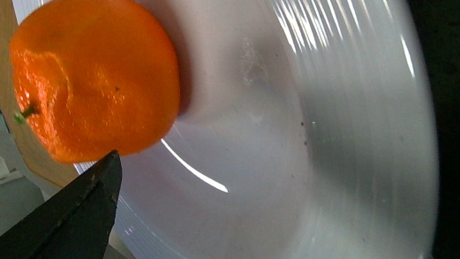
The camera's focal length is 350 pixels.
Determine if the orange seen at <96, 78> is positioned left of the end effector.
Yes.
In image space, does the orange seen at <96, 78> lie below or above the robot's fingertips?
The orange seen at <96, 78> appears above the robot's fingertips in the image.
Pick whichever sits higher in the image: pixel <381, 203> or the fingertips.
In the image, the fingertips appear higher than pixel <381, 203>.
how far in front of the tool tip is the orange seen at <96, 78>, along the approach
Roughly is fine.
1 inch ahead.
